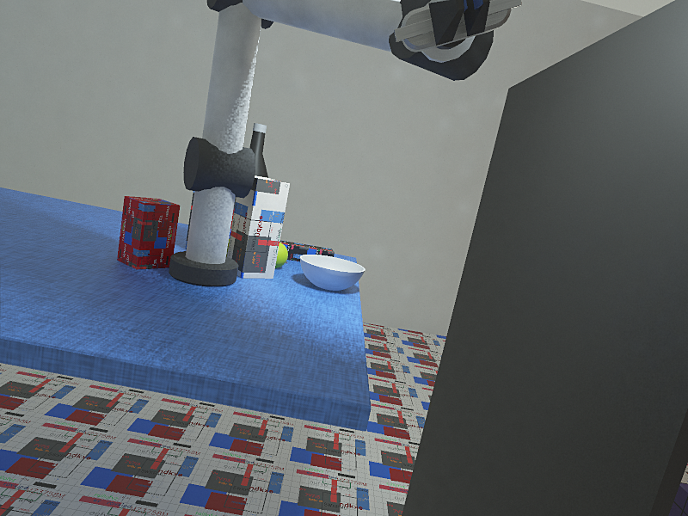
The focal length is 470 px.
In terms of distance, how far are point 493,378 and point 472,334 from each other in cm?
19.6

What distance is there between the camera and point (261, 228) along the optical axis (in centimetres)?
88.6

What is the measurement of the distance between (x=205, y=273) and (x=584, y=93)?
737 mm

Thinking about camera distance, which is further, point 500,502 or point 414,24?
point 500,502

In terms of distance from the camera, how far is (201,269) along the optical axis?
30.70 inches

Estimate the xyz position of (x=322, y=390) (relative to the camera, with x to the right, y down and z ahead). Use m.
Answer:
(-0.023, 0.143, 0.507)

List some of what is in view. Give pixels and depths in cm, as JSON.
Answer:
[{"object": "bowl", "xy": [330, 276], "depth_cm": 89.4}, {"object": "box", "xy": [147, 232], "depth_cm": 80.4}]

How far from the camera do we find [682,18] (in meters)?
0.608

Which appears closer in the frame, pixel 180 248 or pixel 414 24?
pixel 414 24

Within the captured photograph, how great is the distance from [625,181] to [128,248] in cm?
79.5

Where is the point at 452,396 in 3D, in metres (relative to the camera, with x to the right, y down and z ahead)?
(0.288, 0.366, 1.240)

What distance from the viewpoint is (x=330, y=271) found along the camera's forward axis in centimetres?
88.9

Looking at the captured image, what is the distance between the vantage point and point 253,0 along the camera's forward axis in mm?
715

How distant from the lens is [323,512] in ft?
4.887

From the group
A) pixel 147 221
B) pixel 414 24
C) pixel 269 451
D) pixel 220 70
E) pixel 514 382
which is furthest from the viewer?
pixel 269 451

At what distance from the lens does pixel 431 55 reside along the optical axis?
21.26 inches

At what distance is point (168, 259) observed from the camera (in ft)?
2.802

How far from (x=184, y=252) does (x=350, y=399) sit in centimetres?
48.8
